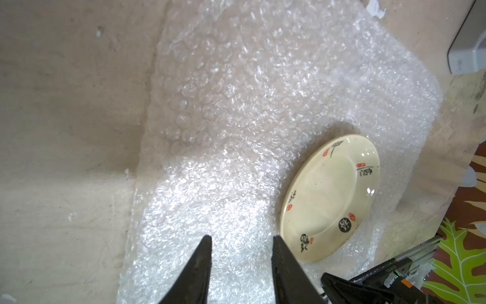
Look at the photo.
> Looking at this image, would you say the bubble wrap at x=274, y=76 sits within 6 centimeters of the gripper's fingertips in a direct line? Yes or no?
no
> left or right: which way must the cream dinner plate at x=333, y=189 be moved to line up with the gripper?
left
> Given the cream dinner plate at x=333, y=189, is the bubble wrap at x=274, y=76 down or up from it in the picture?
up
